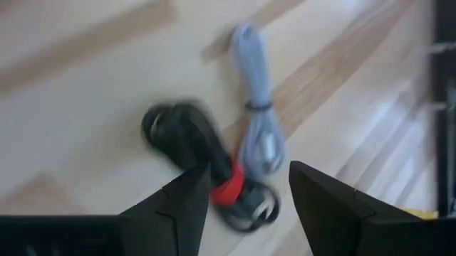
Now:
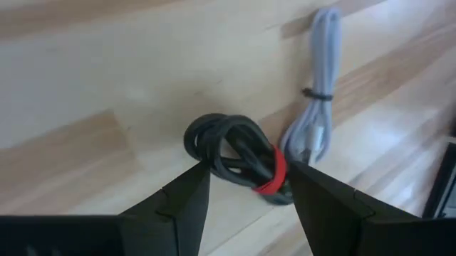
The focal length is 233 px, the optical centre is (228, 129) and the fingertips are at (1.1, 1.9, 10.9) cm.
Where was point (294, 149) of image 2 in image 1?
[253, 162]
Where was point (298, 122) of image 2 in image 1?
[247, 136]
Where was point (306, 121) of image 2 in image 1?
[255, 133]
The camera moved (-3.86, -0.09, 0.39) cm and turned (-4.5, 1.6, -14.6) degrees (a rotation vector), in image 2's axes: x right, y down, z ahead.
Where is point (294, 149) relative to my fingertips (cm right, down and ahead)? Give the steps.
Match in image 1: (253, 162)
Lens distortion: small
Without the rotation = (253, 162) rotated by (4.5, -1.6, 14.6) degrees = (240, 148)
Parallax in x = 240 - 294 = -54 px
Pixels from centre = 240 - 228 = 12 px
Depth = (focal length * move right - pixels from centre * move ahead) / parallax = (233 * (-3.86) - 12 * 0.39) / (-54) = (-899.38 - 4.68) / (-54) = -904.06 / (-54) = 16.7 cm
Right of the camera = (x - centre x) * depth / focal length = (294 - 228) * 16.7 / 233 = 4.7 cm
Down from the camera = (y - centre y) * depth / focal length = (149 - 129) * 16.7 / 233 = 1.4 cm
Offset = (right, down, depth) - fingertips = (4.7, 1.4, 16.7) - (1.1, 1.9, 10.9) = (3.6, -0.5, 5.8) cm
If I closed now, would that point be between the fingertips? no
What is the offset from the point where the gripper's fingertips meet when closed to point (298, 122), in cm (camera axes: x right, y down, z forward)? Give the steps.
Match in image 1: (247, 136)
Lens distortion: small
Without the rotation = (247, 136) rotated by (4.5, -1.6, 14.6) degrees = (240, 122)
Parallax in x = 240 - 298 = -58 px
Pixels from centre = 240 - 228 = 12 px
Depth = (focal length * move right - pixels from centre * move ahead) / parallax = (233 * (-3.86) - 12 * 0.39) / (-58) = (-899.38 - 4.68) / (-58) = -904.06 / (-58) = 15.6 cm
Right of the camera = (x - centre x) * depth / focal length = (298 - 228) * 15.6 / 233 = 4.7 cm
Down from the camera = (y - centre y) * depth / focal length = (122 - 129) * 15.6 / 233 = -0.5 cm
Offset = (right, down, depth) - fingertips = (4.7, -0.5, 15.6) - (1.1, 1.9, 10.9) = (3.6, -2.4, 4.7) cm
If I closed now, would that point be between the fingertips? no
